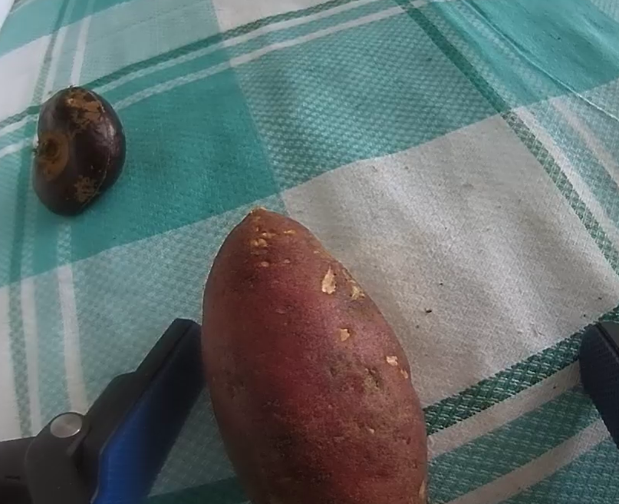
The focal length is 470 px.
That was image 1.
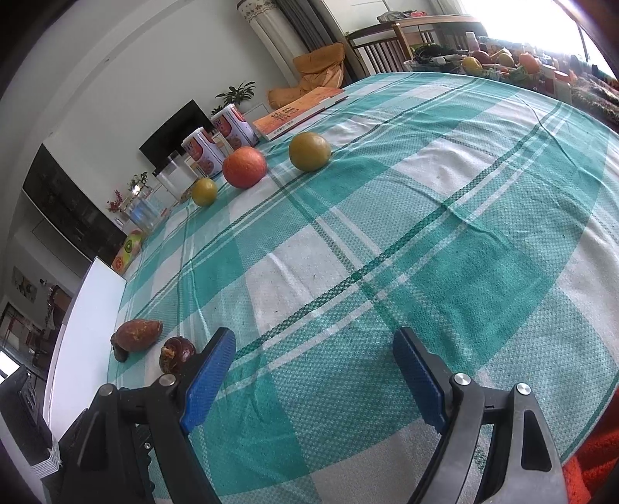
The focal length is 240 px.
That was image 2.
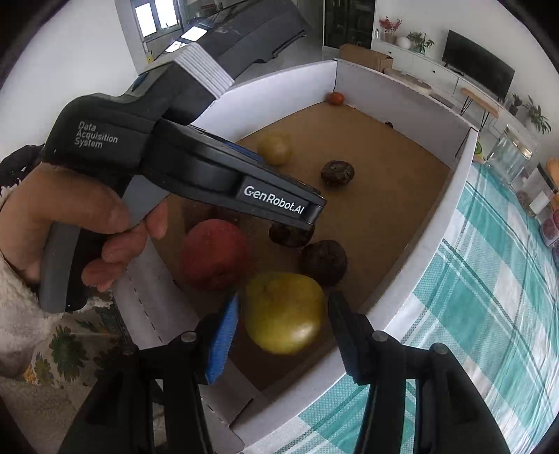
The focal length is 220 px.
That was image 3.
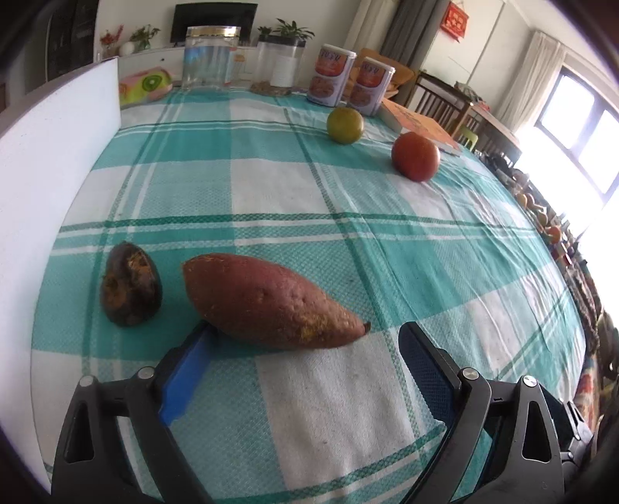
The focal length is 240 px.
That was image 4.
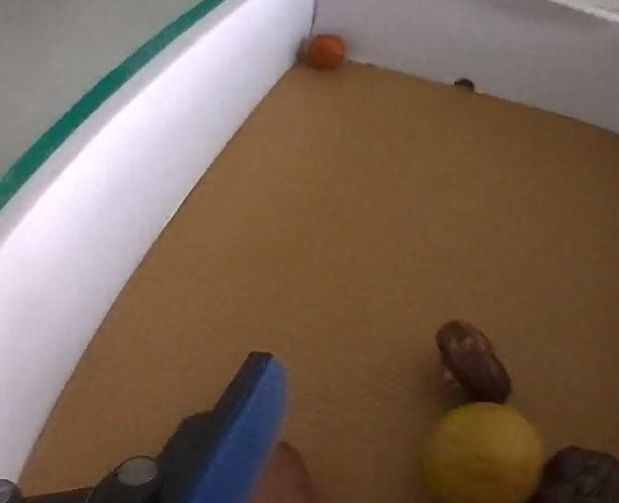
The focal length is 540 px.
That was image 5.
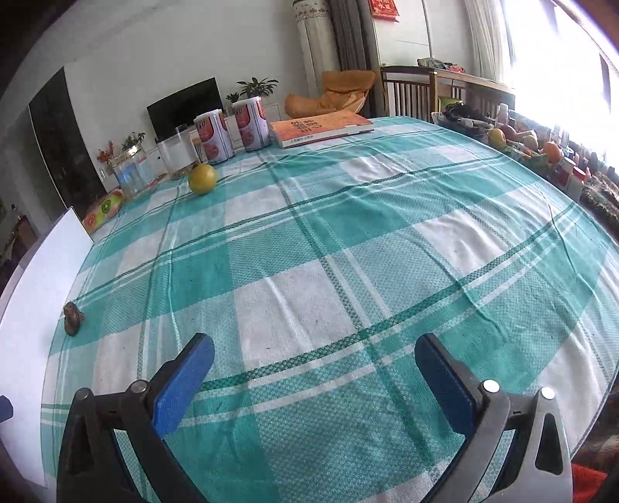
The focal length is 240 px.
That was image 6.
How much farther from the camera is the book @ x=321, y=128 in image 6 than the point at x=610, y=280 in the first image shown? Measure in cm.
32.6 centimetres
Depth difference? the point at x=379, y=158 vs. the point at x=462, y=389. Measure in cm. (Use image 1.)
Approximately 4.0 centimetres
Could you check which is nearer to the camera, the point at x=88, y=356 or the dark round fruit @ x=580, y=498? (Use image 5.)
The dark round fruit @ x=580, y=498
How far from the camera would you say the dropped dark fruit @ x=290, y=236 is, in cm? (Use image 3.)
Approximately 19.5 centimetres
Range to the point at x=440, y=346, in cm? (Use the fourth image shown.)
Approximately 14.3 centimetres
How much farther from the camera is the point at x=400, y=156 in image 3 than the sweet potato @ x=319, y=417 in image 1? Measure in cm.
22.0 centimetres
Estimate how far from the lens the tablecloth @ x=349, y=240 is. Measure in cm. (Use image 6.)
Approximately 21.1 centimetres
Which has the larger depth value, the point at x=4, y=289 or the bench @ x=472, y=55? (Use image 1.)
The bench @ x=472, y=55
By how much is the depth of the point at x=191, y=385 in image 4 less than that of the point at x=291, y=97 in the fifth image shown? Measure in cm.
32.9 centimetres
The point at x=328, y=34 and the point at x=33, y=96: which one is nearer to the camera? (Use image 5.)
The point at x=328, y=34
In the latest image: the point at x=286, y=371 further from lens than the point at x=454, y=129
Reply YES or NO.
NO
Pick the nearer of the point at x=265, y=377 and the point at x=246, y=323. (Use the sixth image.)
The point at x=265, y=377
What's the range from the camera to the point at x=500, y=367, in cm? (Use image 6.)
Approximately 10.5 centimetres
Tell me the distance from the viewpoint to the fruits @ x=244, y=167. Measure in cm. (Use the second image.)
Approximately 30.8 centimetres
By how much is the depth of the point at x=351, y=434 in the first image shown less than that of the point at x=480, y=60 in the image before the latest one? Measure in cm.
33.0 centimetres
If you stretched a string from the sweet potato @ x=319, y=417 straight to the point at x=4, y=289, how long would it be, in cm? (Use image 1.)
Approximately 12.8 centimetres
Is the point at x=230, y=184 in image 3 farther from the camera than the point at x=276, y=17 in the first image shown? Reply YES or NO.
NO
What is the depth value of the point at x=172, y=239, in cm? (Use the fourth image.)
Approximately 13.9 centimetres
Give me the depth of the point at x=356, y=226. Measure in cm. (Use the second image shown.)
Approximately 18.3 centimetres
